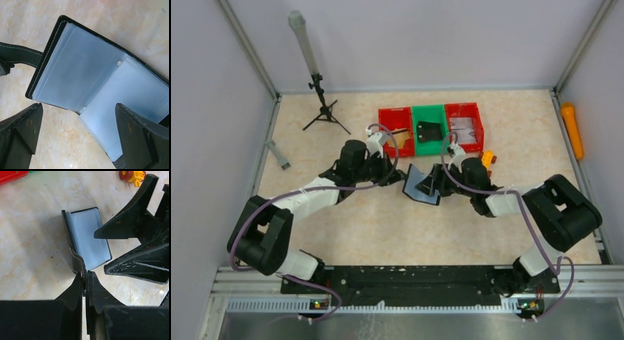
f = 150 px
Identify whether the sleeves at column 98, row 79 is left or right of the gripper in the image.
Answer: right
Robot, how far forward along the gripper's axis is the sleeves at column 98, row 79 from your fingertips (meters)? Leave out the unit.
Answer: 0.03
